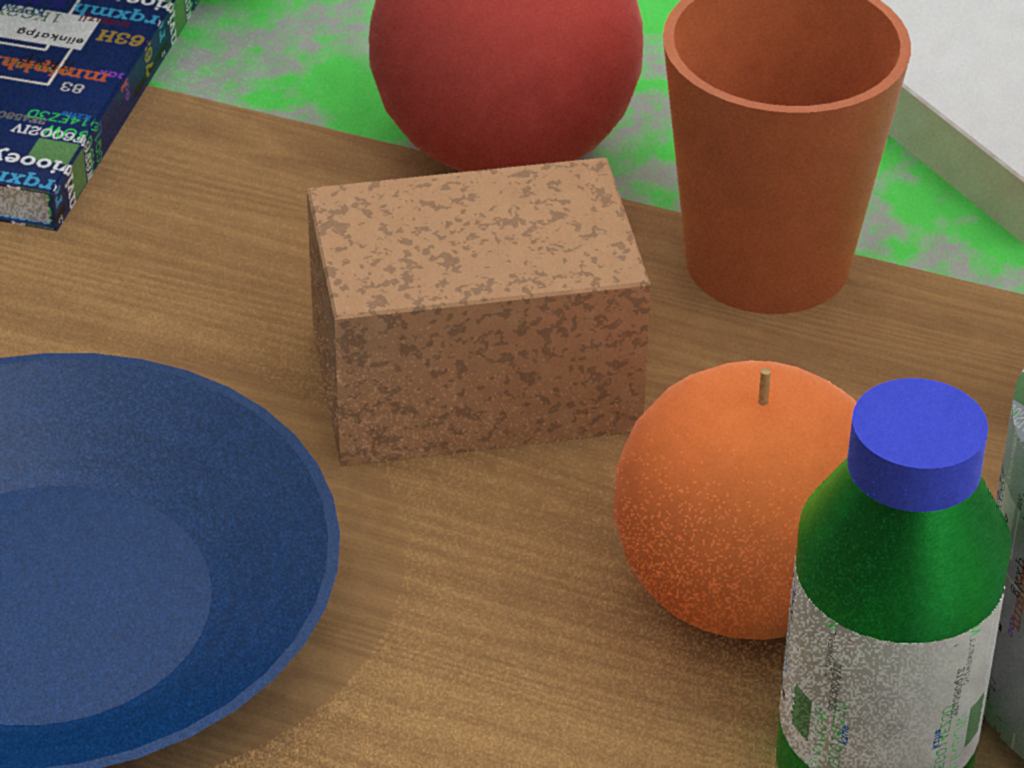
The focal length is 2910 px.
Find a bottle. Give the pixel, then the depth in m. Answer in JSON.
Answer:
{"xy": [896, 590], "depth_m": 0.647}

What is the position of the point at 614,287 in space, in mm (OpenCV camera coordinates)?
(27, -26, 769)

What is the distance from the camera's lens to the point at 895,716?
0.670 metres

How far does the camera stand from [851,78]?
84.1 centimetres

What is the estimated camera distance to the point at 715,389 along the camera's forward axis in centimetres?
72.2

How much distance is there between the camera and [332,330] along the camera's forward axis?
0.769 m

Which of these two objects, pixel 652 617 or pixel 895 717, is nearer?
pixel 895 717

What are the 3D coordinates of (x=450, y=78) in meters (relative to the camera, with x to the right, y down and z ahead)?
(-0.018, -0.089, 0.845)

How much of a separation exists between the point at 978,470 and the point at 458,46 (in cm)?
26.0

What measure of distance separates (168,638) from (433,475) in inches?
3.68

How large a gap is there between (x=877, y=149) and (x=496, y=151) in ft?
0.379

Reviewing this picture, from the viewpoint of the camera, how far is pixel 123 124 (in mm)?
912

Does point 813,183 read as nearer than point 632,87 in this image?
Yes

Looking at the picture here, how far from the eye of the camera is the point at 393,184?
80.2 centimetres

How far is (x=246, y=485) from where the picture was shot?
76.8cm

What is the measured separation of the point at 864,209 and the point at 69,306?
0.760ft

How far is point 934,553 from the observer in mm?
644

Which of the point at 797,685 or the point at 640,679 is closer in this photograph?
the point at 797,685
